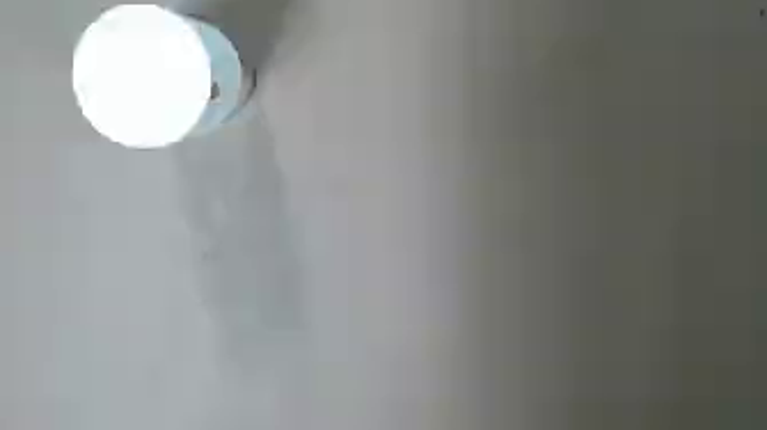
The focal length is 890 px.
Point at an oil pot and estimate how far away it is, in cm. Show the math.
Pixel: (145, 76)
Edges: (163, 8), (163, 147)
Size in the image = 147 − 8 = 139 px
True size ≈ 5.8 cm
Depth = focal length × true size / size in the image = 890 × 5.8 / 139 = 37.1 cm
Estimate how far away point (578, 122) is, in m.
0.548
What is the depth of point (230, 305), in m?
0.582
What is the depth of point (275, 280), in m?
0.578
